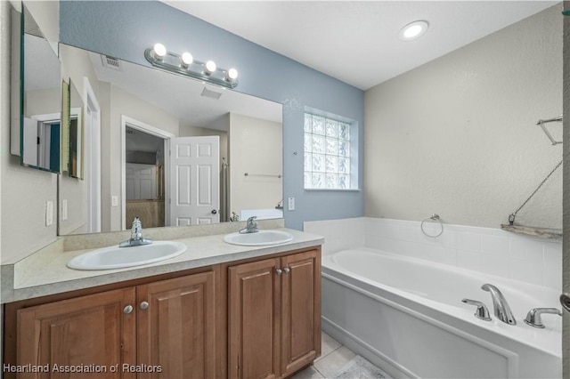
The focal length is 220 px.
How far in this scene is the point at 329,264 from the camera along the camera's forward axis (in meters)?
2.07

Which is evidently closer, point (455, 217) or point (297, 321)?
point (297, 321)

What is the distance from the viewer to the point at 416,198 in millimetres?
2291

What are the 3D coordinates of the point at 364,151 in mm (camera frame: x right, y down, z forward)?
(1018, -483, 2799)

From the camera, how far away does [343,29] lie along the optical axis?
5.78ft

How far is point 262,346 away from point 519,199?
2.13 meters

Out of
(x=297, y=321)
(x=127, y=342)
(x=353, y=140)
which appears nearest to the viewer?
(x=127, y=342)

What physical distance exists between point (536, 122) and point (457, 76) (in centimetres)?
72

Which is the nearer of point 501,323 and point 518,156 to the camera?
point 501,323

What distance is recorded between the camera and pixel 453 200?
2031 millimetres

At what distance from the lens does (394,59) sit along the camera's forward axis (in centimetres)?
214

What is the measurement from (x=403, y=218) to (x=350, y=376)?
5.16 ft

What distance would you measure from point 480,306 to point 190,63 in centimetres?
241

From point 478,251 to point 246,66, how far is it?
2.54m

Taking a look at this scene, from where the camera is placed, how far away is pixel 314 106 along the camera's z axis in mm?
2342

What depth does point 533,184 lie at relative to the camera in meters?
1.61

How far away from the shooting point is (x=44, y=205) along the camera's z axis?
1.00 metres

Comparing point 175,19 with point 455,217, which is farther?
point 455,217

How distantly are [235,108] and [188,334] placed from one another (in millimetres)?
1588

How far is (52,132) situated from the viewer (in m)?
1.01

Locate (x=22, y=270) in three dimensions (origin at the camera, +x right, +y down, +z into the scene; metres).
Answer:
(-0.93, 0.29, 0.78)

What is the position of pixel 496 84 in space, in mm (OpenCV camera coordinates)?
(1720, -851, 1782)

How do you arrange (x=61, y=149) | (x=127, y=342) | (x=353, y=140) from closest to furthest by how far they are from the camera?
(x=127, y=342), (x=61, y=149), (x=353, y=140)
